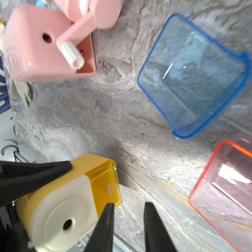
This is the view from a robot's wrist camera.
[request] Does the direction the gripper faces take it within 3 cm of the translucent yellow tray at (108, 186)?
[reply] no
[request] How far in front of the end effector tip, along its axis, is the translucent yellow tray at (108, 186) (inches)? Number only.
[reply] 2.2
